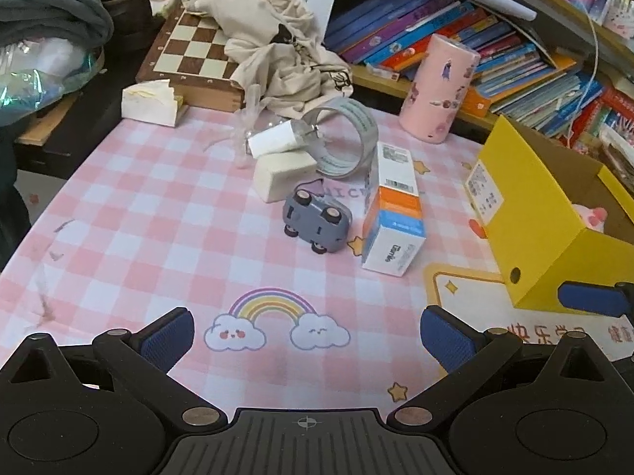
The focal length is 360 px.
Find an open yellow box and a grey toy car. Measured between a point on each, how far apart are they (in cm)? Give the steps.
Open yellow box: at (536, 227), depth ≈ 31.8 cm
Grey toy car: at (317, 220), depth ≈ 30.7 cm
Difference across the image ≈ 22.3 cm
Depth difference = 31.8 - 30.7 = 1.1 cm
Total distance = √(difference across the image² + depth difference²) = √(22.3² + 1.1²) = 22.3 cm
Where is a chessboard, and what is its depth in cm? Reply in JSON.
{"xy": [196, 52], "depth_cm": 43.8}
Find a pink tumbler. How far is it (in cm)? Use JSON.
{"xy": [438, 87], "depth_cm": 49.1}
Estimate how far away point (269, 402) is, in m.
0.215
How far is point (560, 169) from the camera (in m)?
0.448
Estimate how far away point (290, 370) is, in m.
0.235
